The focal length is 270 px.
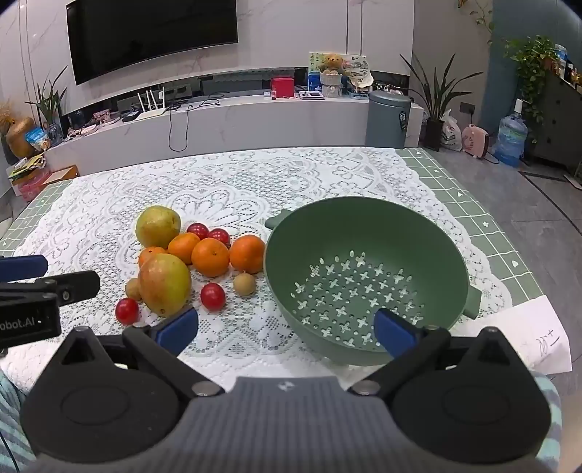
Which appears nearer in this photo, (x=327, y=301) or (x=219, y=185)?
(x=327, y=301)

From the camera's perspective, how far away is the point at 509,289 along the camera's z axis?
29.4 centimetres

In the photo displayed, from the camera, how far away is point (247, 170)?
0.549 m

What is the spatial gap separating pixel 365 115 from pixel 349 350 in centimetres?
166.3

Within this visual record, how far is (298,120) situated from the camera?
153.4 cm

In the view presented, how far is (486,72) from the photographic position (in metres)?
1.433

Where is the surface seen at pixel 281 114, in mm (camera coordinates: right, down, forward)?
(-34, -783, 1501)

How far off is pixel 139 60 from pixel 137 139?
1.816ft

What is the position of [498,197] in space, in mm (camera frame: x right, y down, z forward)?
(1295, -294, 1277)

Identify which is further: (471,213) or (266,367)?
(471,213)

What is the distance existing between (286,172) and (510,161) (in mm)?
2218

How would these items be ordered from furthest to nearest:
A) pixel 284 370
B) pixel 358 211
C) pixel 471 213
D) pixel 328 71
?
pixel 328 71 → pixel 471 213 → pixel 358 211 → pixel 284 370

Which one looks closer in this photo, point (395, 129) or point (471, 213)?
point (471, 213)

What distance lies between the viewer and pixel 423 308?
273mm

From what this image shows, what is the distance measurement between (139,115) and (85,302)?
1.667 m

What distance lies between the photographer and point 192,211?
44.3 centimetres

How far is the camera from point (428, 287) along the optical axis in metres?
0.278

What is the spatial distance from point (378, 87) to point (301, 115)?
629 mm

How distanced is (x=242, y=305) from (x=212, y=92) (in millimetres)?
1808

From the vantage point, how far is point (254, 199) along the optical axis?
18.23 inches

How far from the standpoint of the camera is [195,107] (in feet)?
4.820

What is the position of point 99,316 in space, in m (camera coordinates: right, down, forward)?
(-0.243, 0.093, 0.283)

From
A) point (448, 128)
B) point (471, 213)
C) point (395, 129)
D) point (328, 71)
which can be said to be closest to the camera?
point (471, 213)
